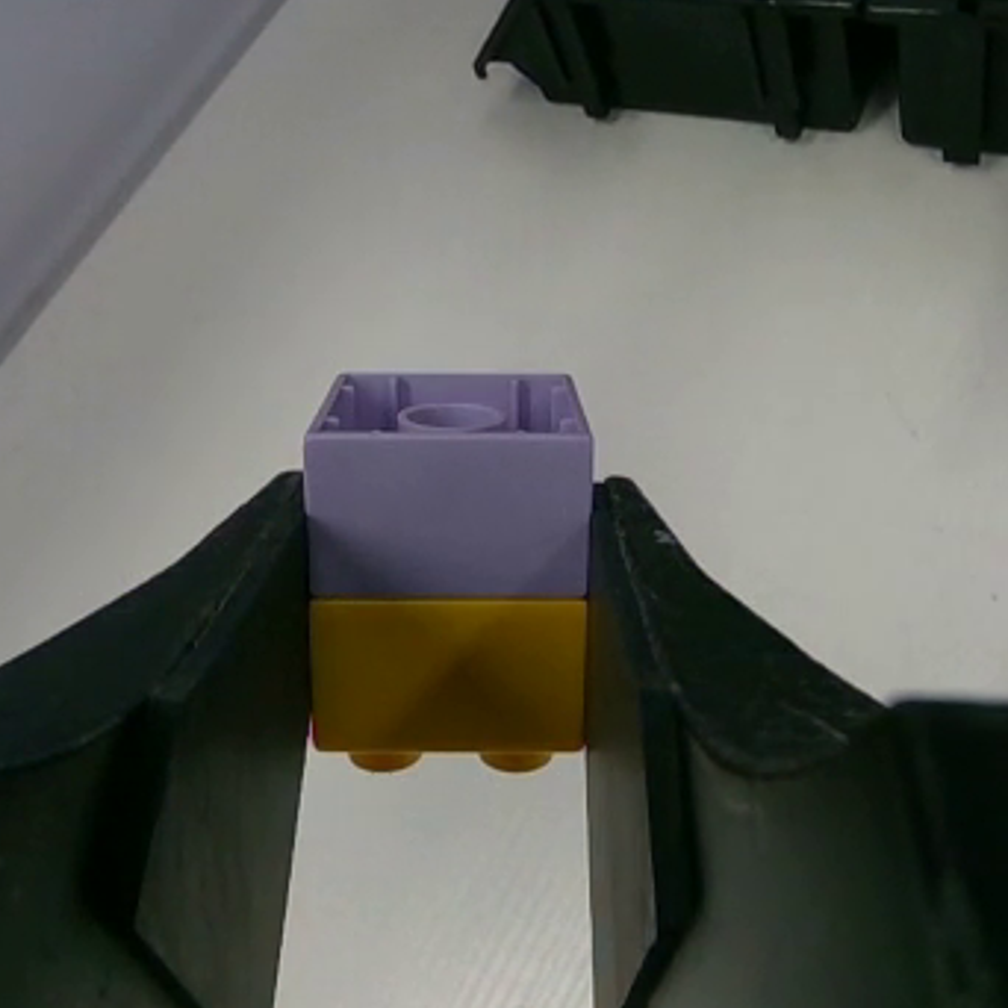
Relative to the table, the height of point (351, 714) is 10.0 inches.
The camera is 14.5 inches above the table.
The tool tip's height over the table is 9.6 inches.
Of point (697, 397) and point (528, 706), point (528, 706) is higher.
